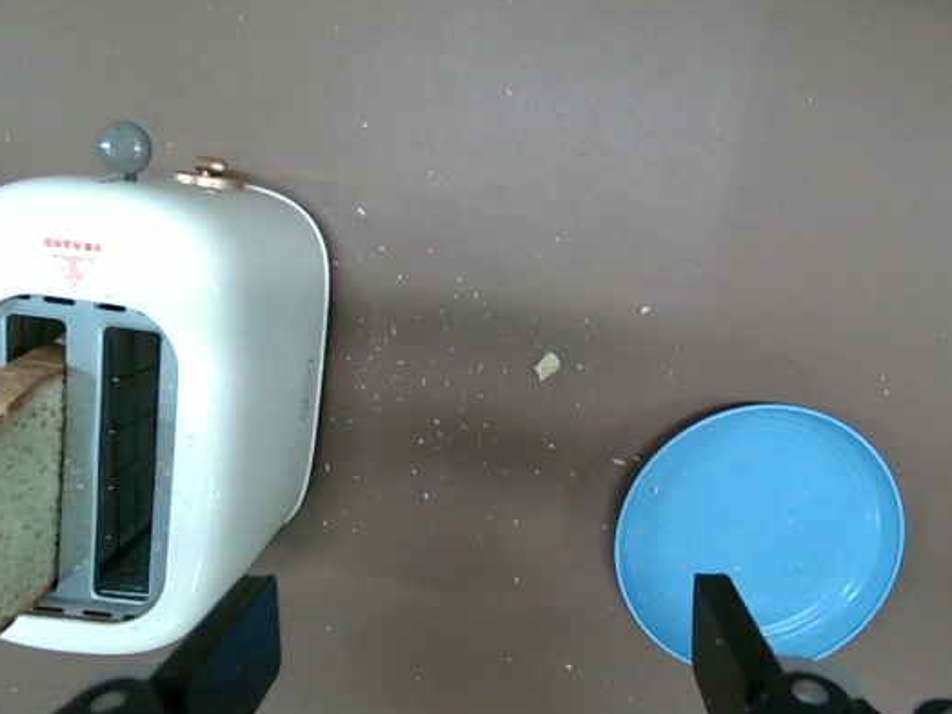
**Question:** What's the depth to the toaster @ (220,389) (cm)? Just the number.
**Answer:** 31.3

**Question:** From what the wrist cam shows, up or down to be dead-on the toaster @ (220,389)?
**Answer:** up

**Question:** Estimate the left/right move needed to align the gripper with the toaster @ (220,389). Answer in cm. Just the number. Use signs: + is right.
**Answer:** -12.9

